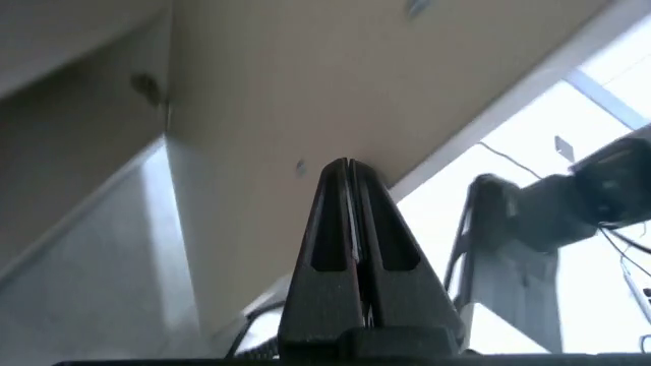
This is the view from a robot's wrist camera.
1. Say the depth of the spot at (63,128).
551mm
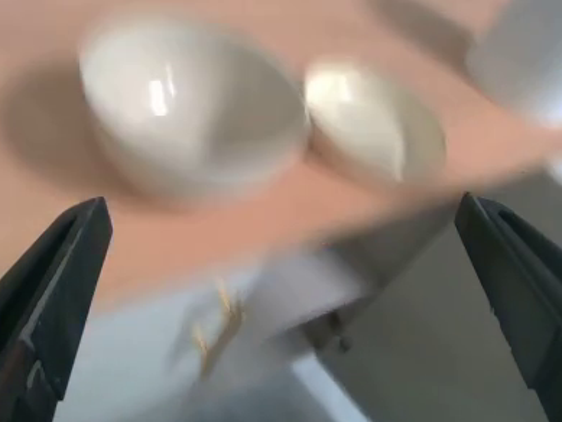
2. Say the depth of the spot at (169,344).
412mm
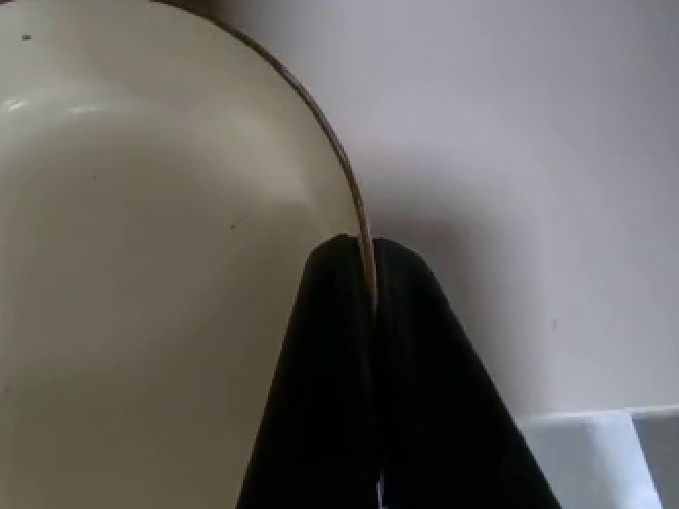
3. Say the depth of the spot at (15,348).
176mm
